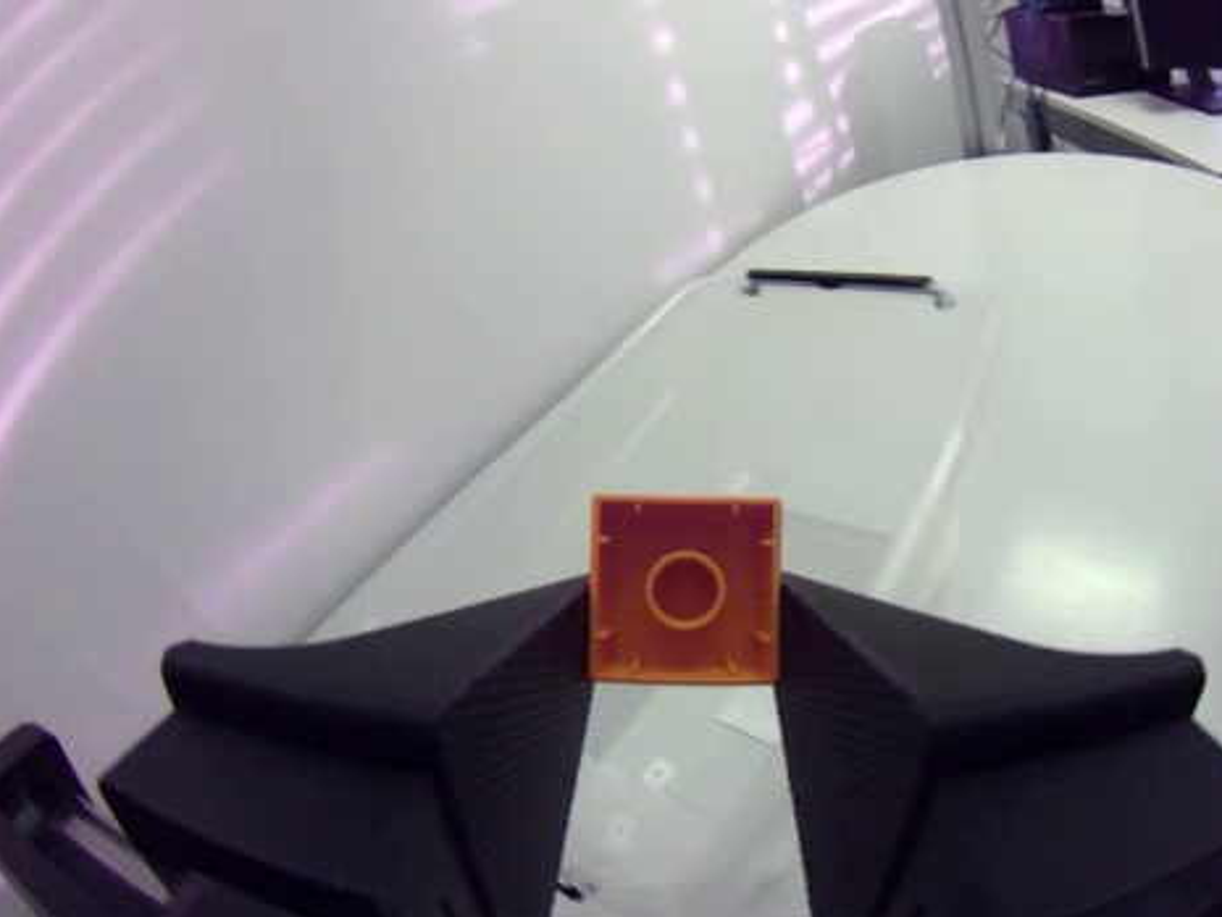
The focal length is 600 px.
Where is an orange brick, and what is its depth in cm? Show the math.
Location: (687, 584)
Opposite edges: (683, 681), (686, 497)
Size in the image = sqrt((686 - 683)**2 + (681 - 497)**2) = 184 px
True size ~ 3.1 cm
Depth = focal length * true size / size in the image = 600 * 3.1 / 184 = 10.1 cm
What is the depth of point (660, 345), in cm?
66.7
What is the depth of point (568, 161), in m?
0.591
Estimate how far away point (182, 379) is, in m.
0.372
